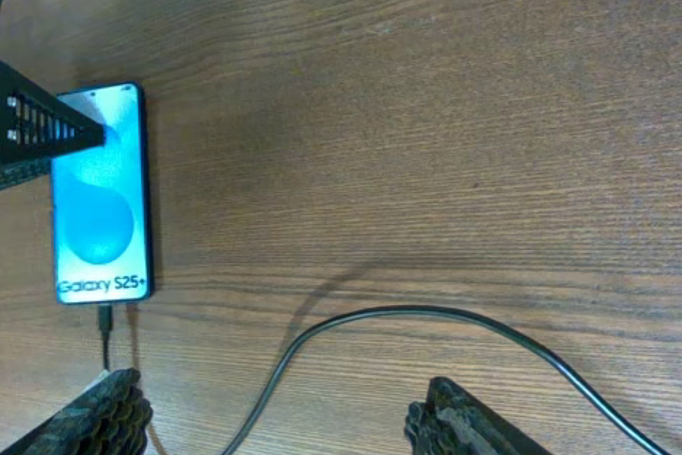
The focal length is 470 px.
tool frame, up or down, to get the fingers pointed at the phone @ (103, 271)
Down.
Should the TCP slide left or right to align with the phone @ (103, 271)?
Left.
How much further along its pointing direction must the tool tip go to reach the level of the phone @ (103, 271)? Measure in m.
0.227 m.
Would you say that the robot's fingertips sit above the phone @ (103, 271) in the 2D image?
No.
